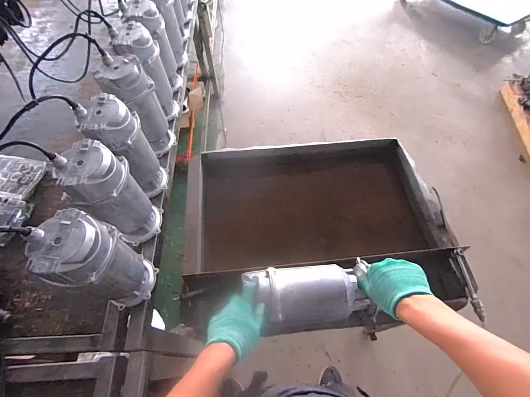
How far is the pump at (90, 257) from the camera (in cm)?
60.9
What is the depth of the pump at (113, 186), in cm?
69.5
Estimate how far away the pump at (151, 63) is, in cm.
94.3
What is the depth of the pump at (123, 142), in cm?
76.6
